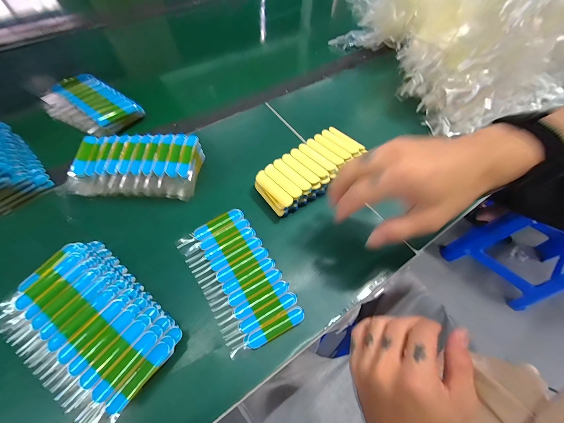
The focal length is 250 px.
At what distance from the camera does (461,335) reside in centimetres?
19.9

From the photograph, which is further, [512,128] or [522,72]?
[522,72]

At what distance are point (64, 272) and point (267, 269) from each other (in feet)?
0.68

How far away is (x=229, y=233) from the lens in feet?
1.02

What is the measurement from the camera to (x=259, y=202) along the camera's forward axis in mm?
343

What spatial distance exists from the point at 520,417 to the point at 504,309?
0.95 meters

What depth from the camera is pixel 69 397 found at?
0.702ft

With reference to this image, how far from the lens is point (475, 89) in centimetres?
35.9

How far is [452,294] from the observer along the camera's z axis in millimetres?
1093

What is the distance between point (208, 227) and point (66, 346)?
0.551 feet

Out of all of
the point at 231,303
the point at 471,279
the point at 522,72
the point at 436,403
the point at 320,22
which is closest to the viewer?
the point at 436,403

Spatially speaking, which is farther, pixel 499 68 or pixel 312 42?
pixel 312 42

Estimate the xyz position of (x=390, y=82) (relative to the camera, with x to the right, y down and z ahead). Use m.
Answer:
(0.212, -0.251, 0.491)

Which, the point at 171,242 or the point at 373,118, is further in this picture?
the point at 373,118

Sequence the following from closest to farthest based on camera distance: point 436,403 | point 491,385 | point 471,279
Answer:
point 436,403 < point 491,385 < point 471,279

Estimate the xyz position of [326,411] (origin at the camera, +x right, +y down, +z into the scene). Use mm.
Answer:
(68, 306, 385)

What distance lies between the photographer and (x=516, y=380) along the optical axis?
1.157ft

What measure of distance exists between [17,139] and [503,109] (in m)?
0.78

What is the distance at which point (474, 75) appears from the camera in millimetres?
372

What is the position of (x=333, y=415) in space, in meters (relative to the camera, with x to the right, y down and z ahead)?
(0.078, 0.309, 0.381)

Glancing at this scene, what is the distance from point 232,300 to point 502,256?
56.37 inches

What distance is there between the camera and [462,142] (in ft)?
0.72

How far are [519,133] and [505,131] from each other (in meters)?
0.01
